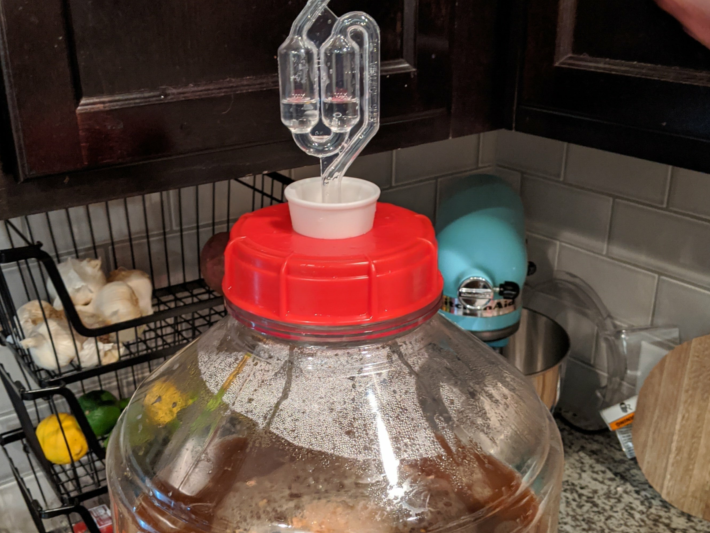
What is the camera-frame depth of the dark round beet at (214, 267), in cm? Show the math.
Opposite edges: (225, 231), (217, 294)
Physical span across the line of sight ~ 7.5 cm
Span in pixels = sqrt((225 - 217)**2 + (294 - 231)**2) = 64 px
Focal length ~ 790 px
Depth = focal length * physical span / span in pixels = 790 * 7.5 / 64 = 92.6 cm
